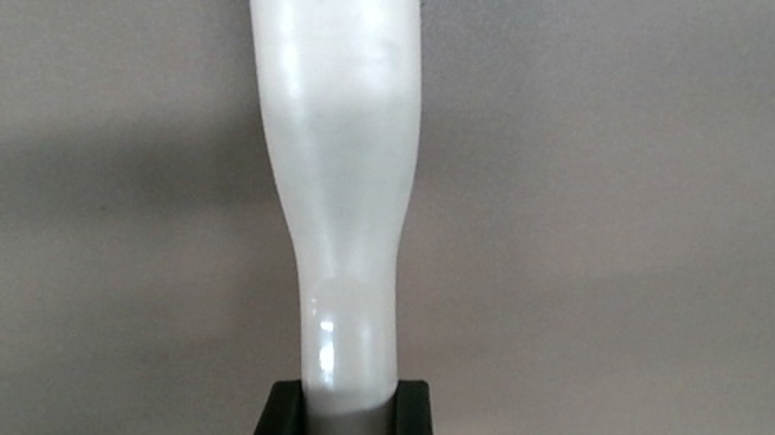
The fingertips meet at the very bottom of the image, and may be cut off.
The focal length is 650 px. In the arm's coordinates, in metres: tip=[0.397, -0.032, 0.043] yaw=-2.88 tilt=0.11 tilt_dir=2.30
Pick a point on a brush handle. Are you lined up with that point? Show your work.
Brush handle: pixel (337, 79)
Where the gripper would land: (349, 417)
Error right in the image ~ 0.000 m
Error up in the image ~ 0.085 m
Image right, in the arm's axes = (cos(yaw), sin(yaw)) = (cos(-2.88), sin(-2.88)) = (-0.966, -0.259)
Image up, in the arm's axes = (-sin(yaw), cos(yaw)) = (0.259, -0.966)
Move = error right * image right + error up * image up = 0.000 * (-0.966, -0.259) + 0.085 * (0.259, -0.966) = (0.022, -0.082) m
New position = tip + move = (0.397, -0.032) + (0.022, -0.082) = (0.419, -0.114) m
Length of the move = sqrt(0.022**2 + (-0.082)**2) = 0.085 m
Lined up (within 0.02 m)? 0.085 >= 0.02, so no
